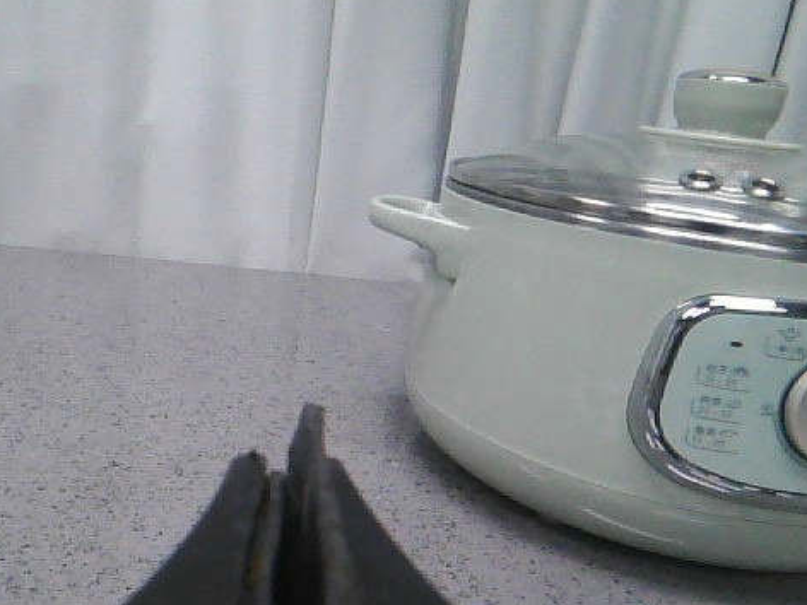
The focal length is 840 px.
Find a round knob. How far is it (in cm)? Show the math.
Location: (730, 101)
Opposite edges: (725, 136), (733, 73)
Size in the image = sqrt((733 - 725)^2 + (136 - 73)^2) = 64 px
Physical size: about 2.7 cm
Distance = focal length * physical size / size in the image = 840 * 2.7 / 64 = 35.4 cm
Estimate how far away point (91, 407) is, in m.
0.434
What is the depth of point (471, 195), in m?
0.364
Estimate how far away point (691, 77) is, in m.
0.379
